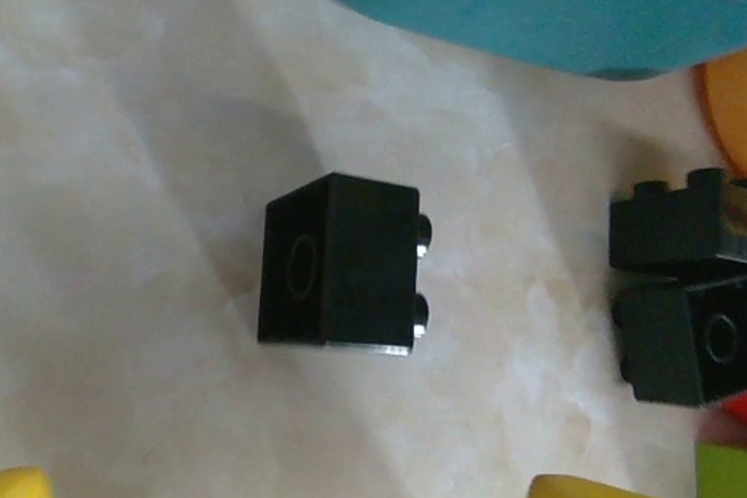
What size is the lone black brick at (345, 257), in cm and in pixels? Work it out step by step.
Real size ≈ 3.0 cm
Edge pixels: (340, 345), (351, 175)
Size in pixels = √((351 − 340)² + (345 − 175)²) = 170 px
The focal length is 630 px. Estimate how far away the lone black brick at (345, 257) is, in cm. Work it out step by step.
Distance from the camera = focal length × real size ÷ size in pixels = 630 × 3.0 ÷ 170 = 11.1 cm
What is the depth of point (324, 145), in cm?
14.7
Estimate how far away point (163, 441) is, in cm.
12.7
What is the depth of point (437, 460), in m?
0.153
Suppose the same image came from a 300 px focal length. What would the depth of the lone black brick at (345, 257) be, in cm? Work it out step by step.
Distance from the camera = focal length × real size ÷ size in pixels = 300 × 3.0 ÷ 170 = 5.3 cm
